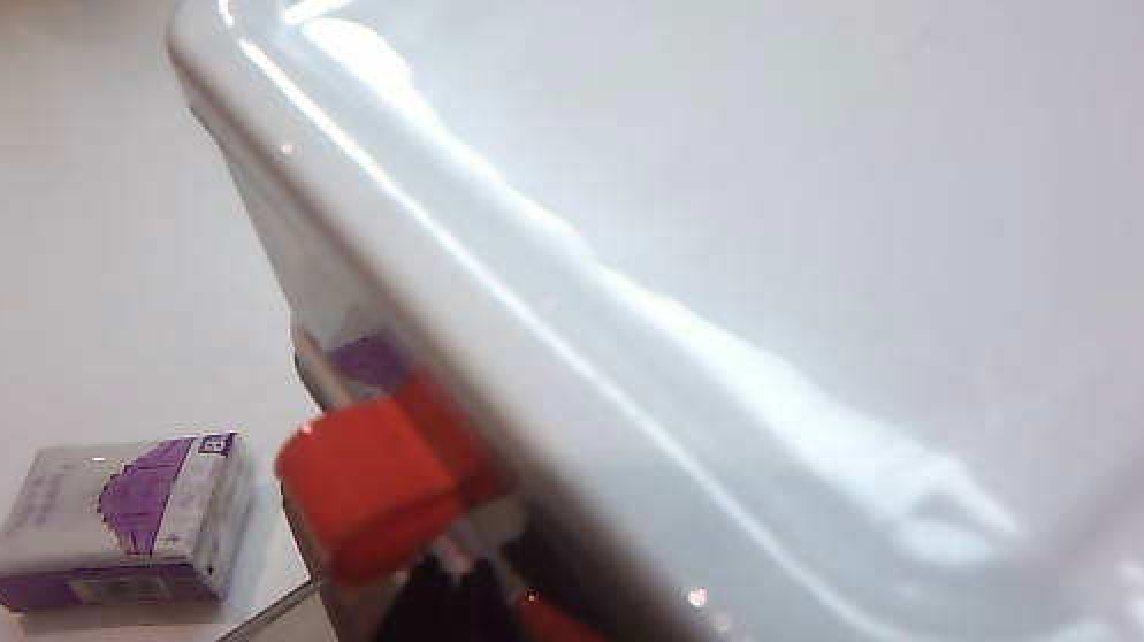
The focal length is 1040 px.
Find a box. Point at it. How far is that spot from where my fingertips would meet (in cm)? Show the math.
Where the fingertips would meet: at (458, 604), depth: about 9.6 cm
Box: at (136, 521), depth: about 34.4 cm
Forward = object depth - fingertip depth = 34.4 - 9.6 = 24.8 cm
Right of the fingertips: about -12.8 cm
Down from the fingertips: about 6.9 cm
Straight-line distance = sqrt(forward^2 + right^2 + down^2) = sqrt(24.8^2 + (-12.8)^2 + 6.9^2) = 28.7 cm
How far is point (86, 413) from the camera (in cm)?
43.8
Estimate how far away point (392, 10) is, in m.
0.124
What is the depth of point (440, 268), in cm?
9.3
